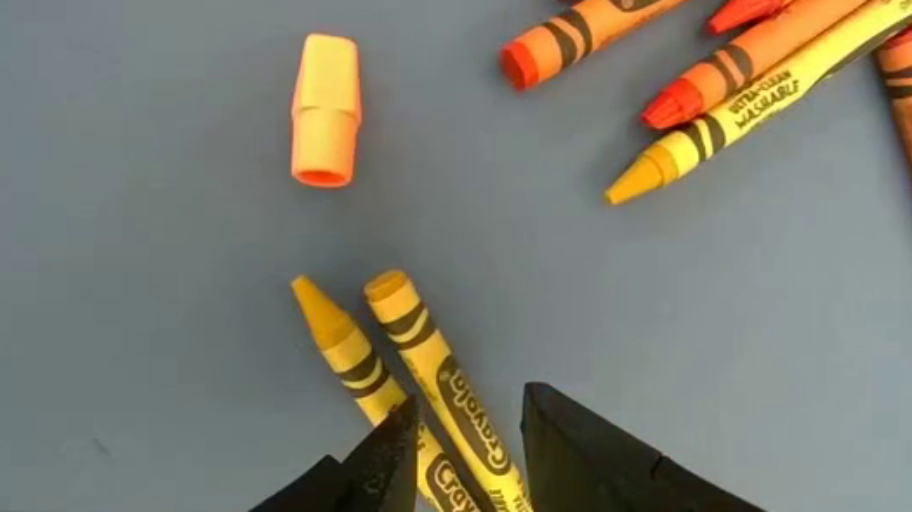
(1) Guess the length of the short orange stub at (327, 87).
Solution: 2.4 centimeters
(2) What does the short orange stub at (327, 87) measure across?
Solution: 1.1 centimeters
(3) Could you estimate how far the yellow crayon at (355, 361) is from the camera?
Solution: 10.6 centimeters
